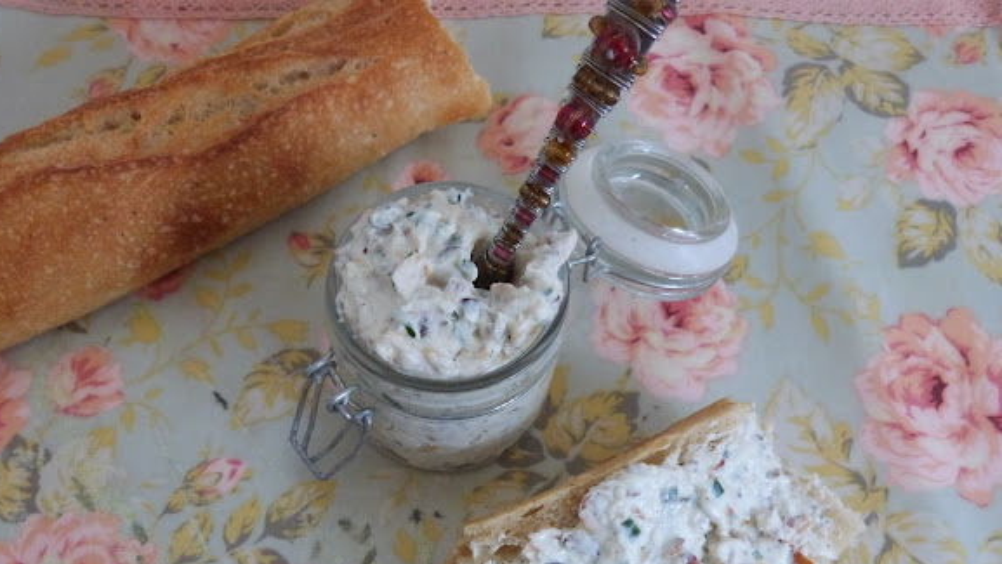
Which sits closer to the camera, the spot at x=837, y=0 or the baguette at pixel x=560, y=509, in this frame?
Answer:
The closer one is the baguette at pixel x=560, y=509.
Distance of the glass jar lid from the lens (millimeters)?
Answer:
Depth: 450 mm.
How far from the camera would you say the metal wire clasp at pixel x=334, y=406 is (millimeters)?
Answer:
That's 370 mm.
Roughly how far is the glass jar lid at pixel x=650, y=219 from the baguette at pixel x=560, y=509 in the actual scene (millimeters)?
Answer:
About 120 mm.
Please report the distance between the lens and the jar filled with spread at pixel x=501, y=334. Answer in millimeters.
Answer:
Its depth is about 350 mm.
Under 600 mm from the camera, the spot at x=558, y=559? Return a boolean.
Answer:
true
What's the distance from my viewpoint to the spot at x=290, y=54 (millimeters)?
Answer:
Somewhere near 432 mm.
